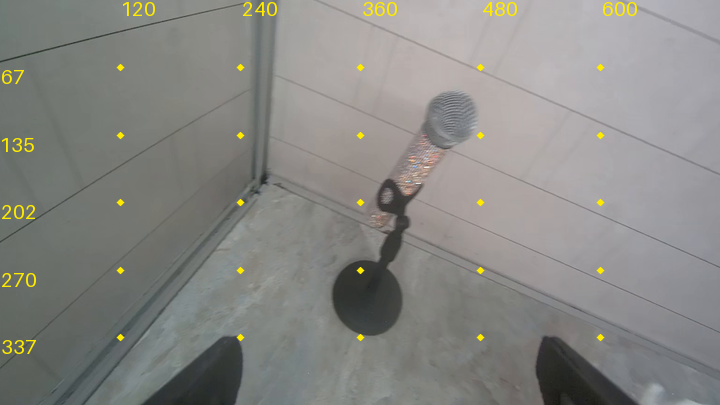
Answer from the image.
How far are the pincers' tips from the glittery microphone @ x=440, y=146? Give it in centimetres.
Approx. 25.2cm
